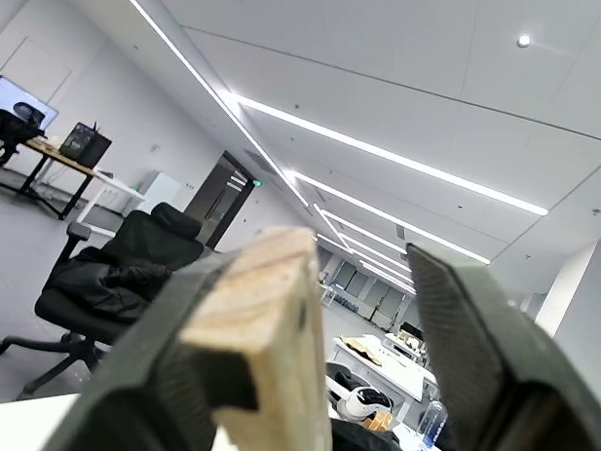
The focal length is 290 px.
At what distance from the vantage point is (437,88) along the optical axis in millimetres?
2221

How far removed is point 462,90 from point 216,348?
2.579m

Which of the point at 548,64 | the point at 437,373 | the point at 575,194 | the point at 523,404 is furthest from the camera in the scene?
the point at 575,194

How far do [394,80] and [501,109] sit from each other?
0.809 m

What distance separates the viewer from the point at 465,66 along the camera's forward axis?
197.7 centimetres

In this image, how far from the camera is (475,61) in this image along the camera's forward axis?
6.276ft

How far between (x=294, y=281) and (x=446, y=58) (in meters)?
2.455

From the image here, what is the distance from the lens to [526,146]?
2211 millimetres

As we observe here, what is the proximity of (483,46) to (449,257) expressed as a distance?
2.323m

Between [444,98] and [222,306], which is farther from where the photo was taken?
[444,98]

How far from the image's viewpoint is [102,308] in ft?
3.956

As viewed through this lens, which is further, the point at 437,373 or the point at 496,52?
the point at 496,52

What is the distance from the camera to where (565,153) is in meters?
2.072

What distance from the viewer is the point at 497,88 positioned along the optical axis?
197.7 centimetres

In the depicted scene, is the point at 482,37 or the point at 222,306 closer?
the point at 222,306

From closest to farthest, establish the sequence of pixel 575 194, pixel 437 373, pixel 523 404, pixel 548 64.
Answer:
pixel 523 404 < pixel 437 373 < pixel 548 64 < pixel 575 194

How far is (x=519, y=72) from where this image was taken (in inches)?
71.48

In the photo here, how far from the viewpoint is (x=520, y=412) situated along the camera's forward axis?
47 millimetres

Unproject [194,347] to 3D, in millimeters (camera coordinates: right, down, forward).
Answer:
(-19, 21, 51)

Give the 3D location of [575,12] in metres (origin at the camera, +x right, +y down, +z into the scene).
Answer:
(1.365, -1.065, 1.412)

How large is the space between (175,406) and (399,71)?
104.48 inches

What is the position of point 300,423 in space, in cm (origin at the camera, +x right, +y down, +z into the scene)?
(0.0, 4.7, 6.8)

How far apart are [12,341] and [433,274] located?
1946 mm
